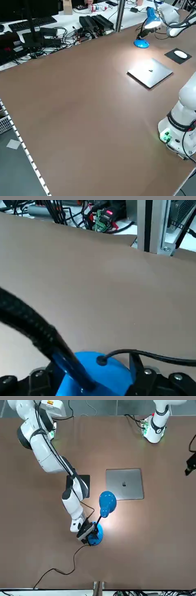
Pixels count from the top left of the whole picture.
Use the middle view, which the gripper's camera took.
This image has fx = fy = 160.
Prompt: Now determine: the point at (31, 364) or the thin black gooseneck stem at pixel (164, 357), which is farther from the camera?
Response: the point at (31, 364)

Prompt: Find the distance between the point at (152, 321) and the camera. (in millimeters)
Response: 212 mm

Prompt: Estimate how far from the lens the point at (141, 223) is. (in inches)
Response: 9.7 in

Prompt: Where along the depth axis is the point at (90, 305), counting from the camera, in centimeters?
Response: 25.0 cm

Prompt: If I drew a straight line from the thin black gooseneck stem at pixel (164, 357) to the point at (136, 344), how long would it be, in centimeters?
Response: 3.6 cm

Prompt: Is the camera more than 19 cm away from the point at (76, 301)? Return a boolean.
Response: true

